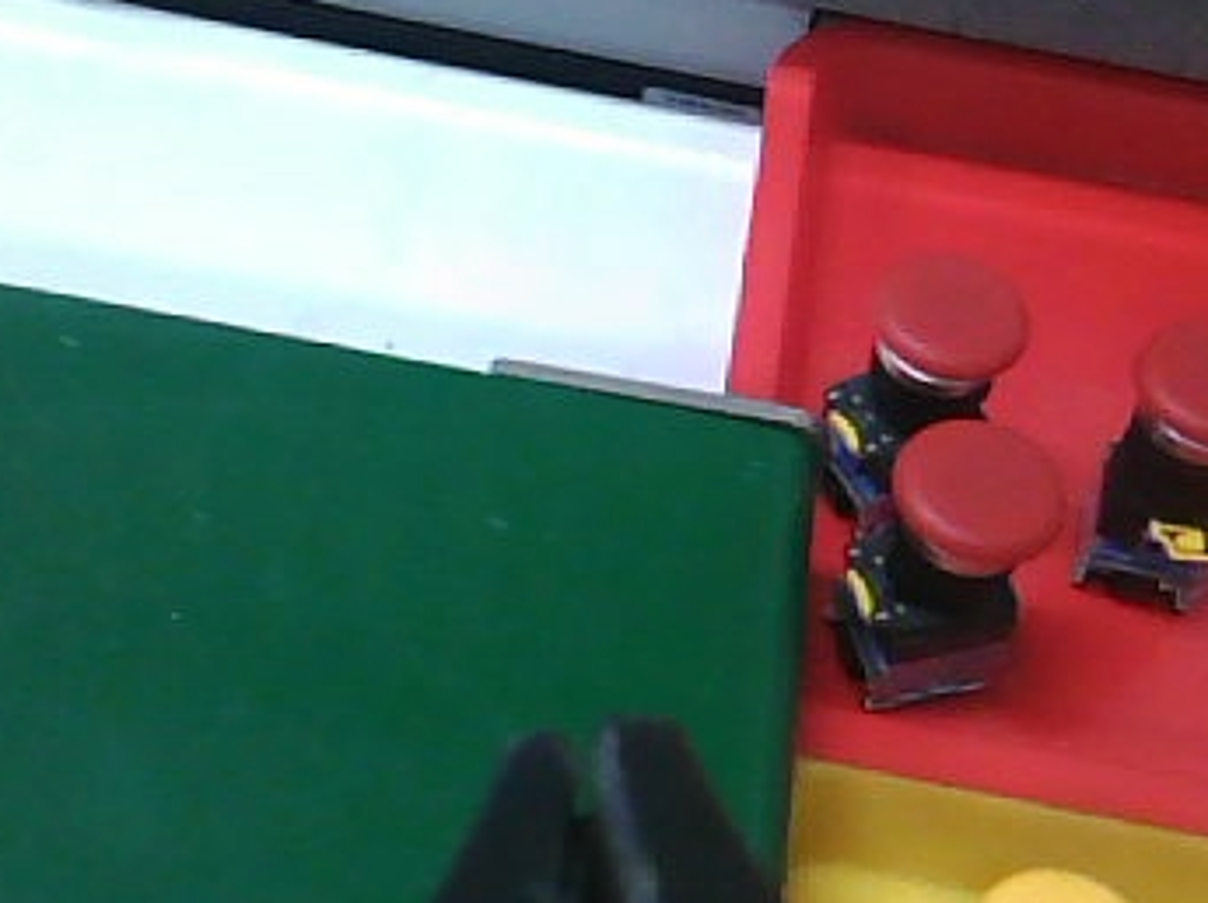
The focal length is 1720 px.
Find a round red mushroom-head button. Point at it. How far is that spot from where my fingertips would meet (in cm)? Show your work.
Where the fingertips would meet: at (625, 866), depth ≈ 11.7 cm
Round red mushroom-head button: at (978, 484), depth ≈ 37.6 cm
Forward = object depth − fingertip depth = 37.6 − 11.7 = 25.9 cm
Right of the fingertips ≈ 8.4 cm
Down from the fingertips ≈ -1.2 cm
Straight-line distance = √(forward² + right² + down²) = √(25.9² + 8.4² + (-1.2)²) = 27.3 cm
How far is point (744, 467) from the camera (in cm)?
38.3
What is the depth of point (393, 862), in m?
0.32
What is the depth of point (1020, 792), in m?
0.38
